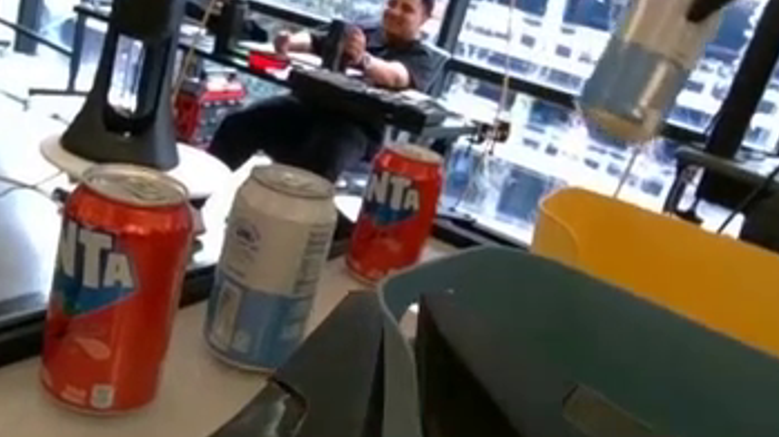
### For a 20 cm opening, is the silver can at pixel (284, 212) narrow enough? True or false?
True.

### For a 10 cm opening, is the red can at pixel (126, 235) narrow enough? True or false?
True.

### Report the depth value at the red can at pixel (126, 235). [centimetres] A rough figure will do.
Around 35 cm.

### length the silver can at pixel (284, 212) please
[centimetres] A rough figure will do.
Around 13 cm.

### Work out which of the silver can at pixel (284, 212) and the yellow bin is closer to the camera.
The silver can.

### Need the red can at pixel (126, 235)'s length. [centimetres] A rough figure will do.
Around 13 cm.

